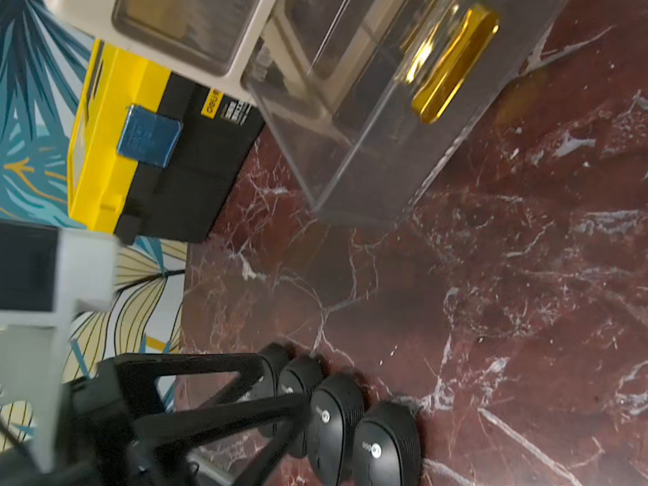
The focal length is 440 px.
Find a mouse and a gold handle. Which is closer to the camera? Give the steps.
Mouse: at (389, 442), depth ≈ 33.4 cm
Gold handle: at (480, 25), depth ≈ 18.4 cm
Comparison: 18.4 < 33.4
Closer: gold handle
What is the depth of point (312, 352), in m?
0.46
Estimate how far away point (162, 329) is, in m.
0.80
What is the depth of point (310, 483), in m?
0.45
